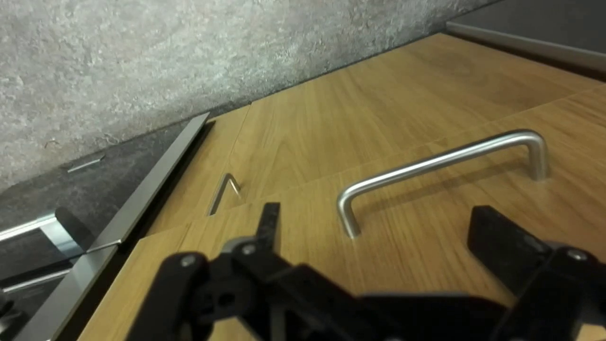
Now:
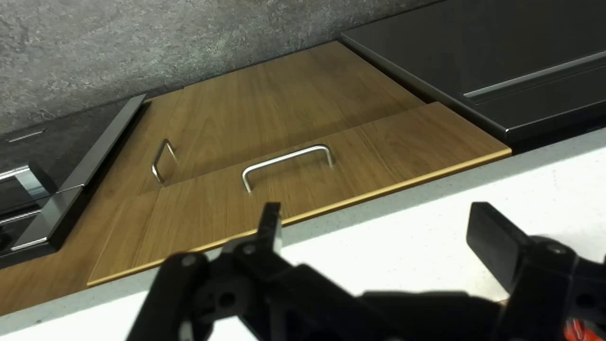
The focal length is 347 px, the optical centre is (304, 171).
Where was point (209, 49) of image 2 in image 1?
[279, 56]
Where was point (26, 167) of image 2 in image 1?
[52, 217]
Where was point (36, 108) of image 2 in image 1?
[101, 132]
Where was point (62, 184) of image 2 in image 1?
[98, 237]
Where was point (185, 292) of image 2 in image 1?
on the gripper
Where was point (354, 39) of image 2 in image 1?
[473, 25]
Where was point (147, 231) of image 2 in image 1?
out of view
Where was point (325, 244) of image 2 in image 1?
out of view
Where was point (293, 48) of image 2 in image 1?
[379, 48]
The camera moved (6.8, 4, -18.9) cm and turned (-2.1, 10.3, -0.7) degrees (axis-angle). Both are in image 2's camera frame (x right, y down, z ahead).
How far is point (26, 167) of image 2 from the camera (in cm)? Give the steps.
In image 1: (52, 217)
Lens distortion: small
With the camera's turn undone = (52, 217) rotated by (2.1, -10.3, 0.7) degrees = (-58, 207)
Parallax in x = -58 − 26 = -84 px
Pixels from centre = -58 − 304 = -362 px
Depth = (focal length × move right − pixels from centre × move ahead) / parallax = (347 × 6.8 − (-362) × (-18.9)) / (-84) = (2359.6 − 6841.8) / (-84) = -4482.2 / (-84) = 53.4 cm
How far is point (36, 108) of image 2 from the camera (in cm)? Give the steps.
In image 1: (101, 132)
Lens distortion: small
With the camera's turn undone = (101, 132) rotated by (2.1, -10.3, 0.7) degrees = (5, 109)
Parallax in x = 5 − 36 = -31 px
Pixels from centre = 5 − 304 = -299 px
Depth = (focal length × move right − pixels from centre × move ahead) / parallax = (347 × 6.8 − (-299) × (-18.9)) / (-31) = (2359.6 − 5651.1) / (-31) = -3291.5 / (-31) = 106.2 cm
